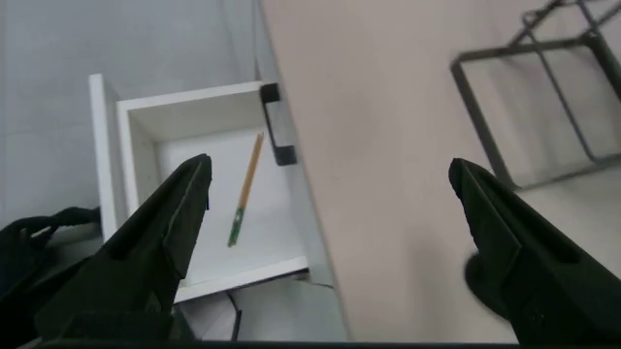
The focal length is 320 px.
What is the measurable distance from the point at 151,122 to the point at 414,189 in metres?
0.473

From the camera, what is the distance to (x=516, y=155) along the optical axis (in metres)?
0.272

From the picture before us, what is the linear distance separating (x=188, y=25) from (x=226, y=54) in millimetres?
183

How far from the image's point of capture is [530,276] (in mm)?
78

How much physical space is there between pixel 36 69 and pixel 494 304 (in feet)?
4.537

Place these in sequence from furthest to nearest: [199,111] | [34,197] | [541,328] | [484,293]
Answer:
[34,197] > [199,111] > [484,293] > [541,328]

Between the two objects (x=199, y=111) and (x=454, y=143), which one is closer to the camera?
(x=454, y=143)

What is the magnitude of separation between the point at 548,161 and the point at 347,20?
21.9 cm

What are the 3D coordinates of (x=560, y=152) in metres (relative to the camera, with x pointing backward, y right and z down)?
(-0.286, 0.230, -0.019)

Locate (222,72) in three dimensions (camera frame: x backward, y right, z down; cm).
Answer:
(-108.3, -29.8, -35.1)

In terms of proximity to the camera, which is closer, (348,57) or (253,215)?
(348,57)

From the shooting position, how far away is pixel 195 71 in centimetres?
107.5

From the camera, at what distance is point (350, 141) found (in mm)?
241

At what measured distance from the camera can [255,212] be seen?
606mm

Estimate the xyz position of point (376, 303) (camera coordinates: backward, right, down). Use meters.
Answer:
(-0.209, 0.045, 0.087)

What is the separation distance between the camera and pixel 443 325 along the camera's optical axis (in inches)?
8.48

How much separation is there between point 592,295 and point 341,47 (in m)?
0.243

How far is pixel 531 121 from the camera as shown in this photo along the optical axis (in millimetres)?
288

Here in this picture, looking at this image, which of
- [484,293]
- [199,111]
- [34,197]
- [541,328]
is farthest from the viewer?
[34,197]

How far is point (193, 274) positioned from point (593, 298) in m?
0.586

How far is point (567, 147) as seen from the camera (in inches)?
11.40

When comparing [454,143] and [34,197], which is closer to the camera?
[454,143]

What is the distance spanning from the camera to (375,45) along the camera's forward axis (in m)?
0.275
